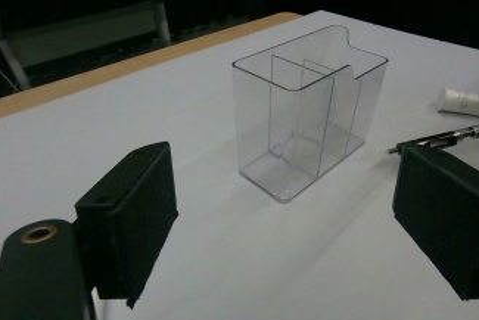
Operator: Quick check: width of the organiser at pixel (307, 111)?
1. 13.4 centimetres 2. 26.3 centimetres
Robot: 1. 13.4 centimetres
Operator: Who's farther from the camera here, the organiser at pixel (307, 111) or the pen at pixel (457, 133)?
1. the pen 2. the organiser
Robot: 1. the pen
